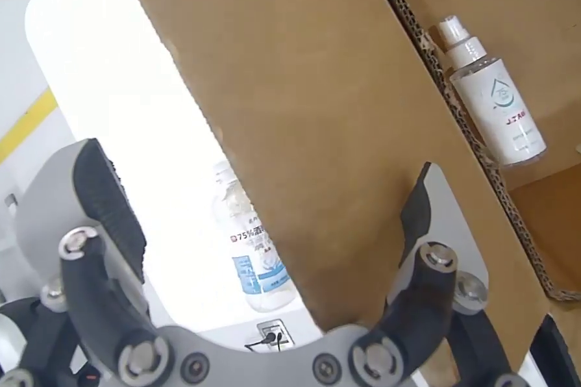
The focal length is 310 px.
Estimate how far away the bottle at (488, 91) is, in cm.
25.4
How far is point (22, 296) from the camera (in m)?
1.79
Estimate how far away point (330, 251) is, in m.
0.10
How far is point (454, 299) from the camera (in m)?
0.08
